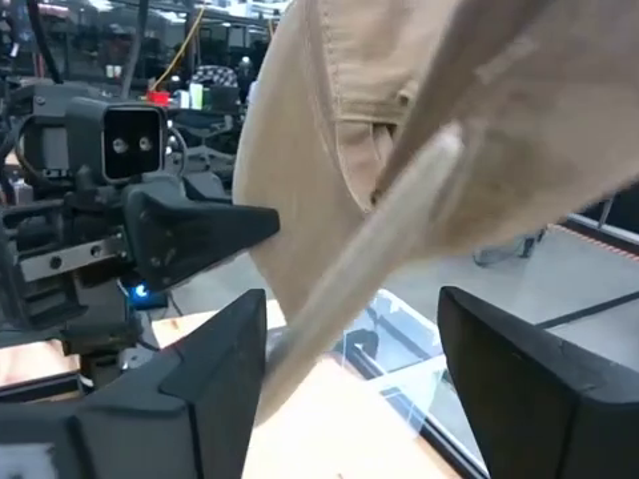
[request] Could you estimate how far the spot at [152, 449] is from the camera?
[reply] 1.9 in
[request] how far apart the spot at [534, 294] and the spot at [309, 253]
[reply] 129.4 in
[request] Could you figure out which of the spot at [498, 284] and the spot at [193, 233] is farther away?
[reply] The spot at [498, 284]
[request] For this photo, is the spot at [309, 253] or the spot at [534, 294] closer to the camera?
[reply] The spot at [309, 253]
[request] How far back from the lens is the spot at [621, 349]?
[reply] 99.1 in
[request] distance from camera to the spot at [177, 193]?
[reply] 8.9 in
